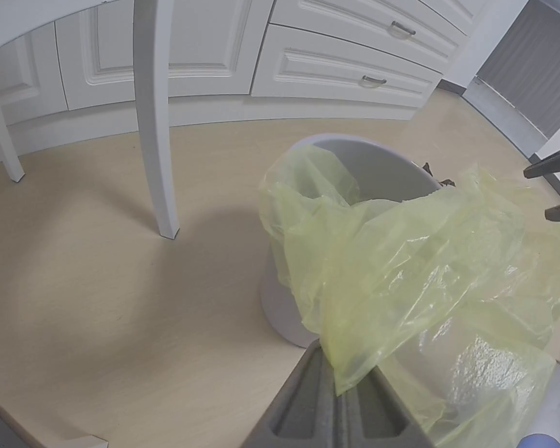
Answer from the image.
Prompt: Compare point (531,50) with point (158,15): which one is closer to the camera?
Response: Point (158,15)

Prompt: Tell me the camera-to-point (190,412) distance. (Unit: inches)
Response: Approx. 11 inches

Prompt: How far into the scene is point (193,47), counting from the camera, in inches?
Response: Approx. 17 inches

